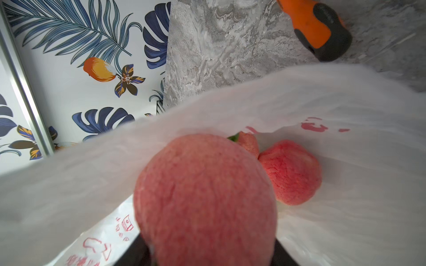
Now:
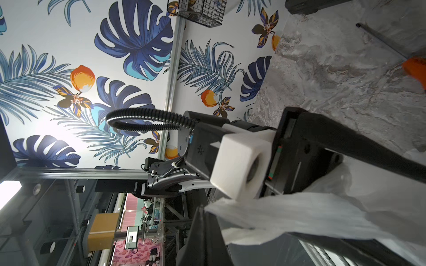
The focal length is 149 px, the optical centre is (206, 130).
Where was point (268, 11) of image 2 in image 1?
out of view
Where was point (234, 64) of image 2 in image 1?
[121, 15]
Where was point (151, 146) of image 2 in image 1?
[29, 150]
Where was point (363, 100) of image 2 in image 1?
[247, 54]
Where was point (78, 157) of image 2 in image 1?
out of view
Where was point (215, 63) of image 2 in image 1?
[88, 14]
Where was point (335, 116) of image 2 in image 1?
[226, 78]
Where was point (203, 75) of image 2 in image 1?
[73, 34]
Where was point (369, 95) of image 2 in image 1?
[251, 46]
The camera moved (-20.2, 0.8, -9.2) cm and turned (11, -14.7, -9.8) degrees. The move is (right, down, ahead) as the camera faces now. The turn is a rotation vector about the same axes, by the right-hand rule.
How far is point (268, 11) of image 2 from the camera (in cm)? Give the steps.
Same point in image 1: out of view, so can't triangulate
Estimated depth ~ 59.1 cm
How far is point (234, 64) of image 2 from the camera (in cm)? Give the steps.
Same point in image 1: (121, 15)
Lens distortion: small, but non-square pixels can throw off triangulation
Estimated depth ~ 64.8 cm
